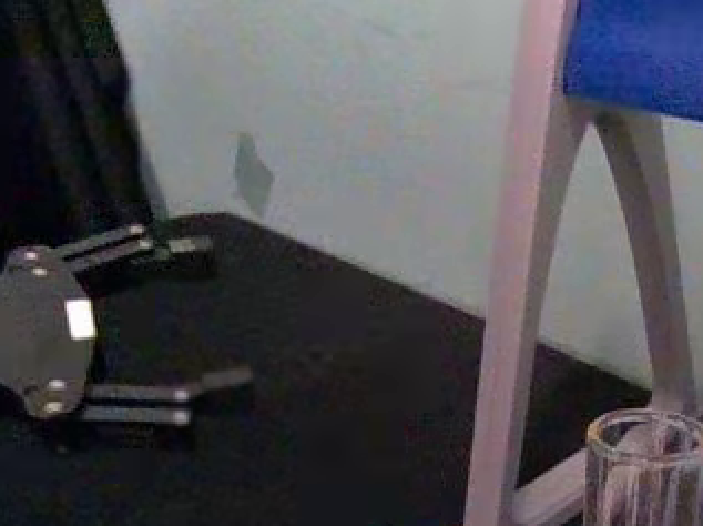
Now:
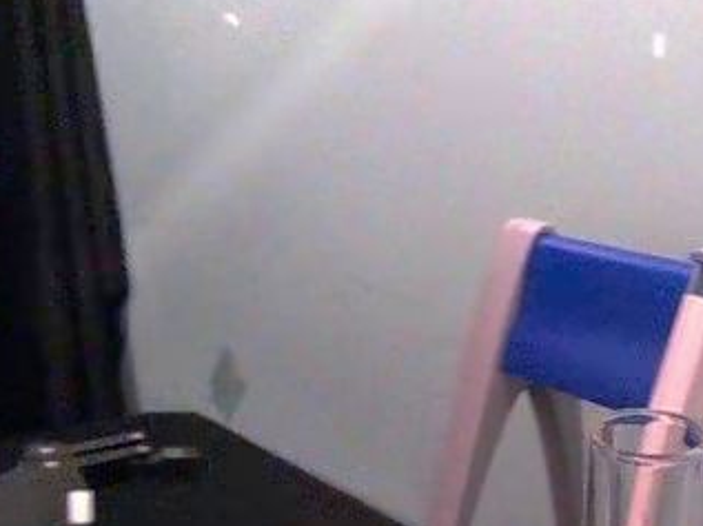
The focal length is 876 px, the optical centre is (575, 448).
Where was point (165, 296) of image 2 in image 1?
[166, 80]
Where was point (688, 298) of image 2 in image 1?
out of view
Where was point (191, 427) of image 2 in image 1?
[213, 224]
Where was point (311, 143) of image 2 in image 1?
out of view
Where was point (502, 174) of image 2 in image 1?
out of view
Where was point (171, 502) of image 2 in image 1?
[211, 311]
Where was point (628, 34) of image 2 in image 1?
out of view
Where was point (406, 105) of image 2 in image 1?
out of view
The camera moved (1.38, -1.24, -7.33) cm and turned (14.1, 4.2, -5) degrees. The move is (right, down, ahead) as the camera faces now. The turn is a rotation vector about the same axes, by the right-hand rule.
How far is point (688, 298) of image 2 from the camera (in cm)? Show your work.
Same point in image 1: out of view, so can't triangulate
Estimated depth ≈ 31.7 cm
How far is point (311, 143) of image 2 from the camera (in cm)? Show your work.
Same point in image 1: out of view, so can't triangulate
Estimated depth ≈ 67.9 cm
